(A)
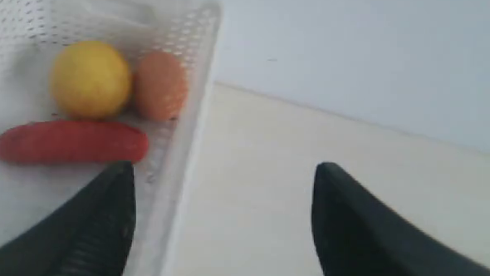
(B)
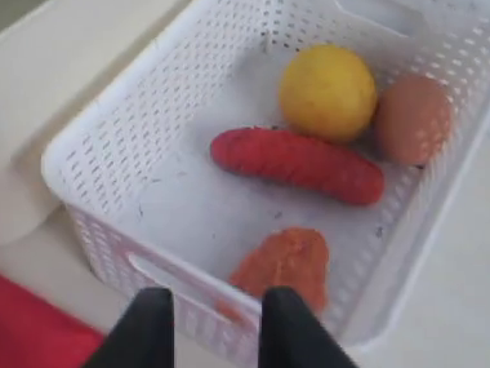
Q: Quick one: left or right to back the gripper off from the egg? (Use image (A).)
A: Right
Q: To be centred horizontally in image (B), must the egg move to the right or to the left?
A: Left
